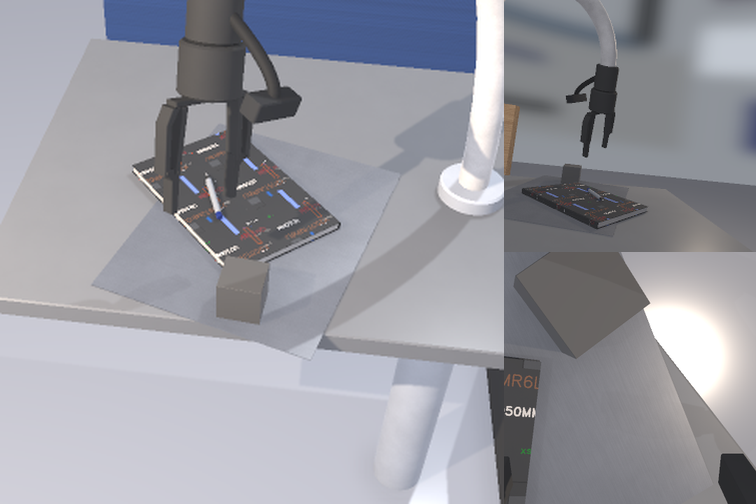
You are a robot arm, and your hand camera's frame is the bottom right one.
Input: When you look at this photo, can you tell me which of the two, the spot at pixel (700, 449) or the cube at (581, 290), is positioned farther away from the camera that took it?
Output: the spot at pixel (700, 449)
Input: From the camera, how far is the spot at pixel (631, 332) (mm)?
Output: 251mm
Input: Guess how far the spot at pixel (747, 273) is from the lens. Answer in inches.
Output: 41.6in
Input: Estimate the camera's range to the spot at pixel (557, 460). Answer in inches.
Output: 9.7in
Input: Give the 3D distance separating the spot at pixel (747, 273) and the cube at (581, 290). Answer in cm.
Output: 97.7cm
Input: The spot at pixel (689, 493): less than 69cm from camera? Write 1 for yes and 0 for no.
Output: 1
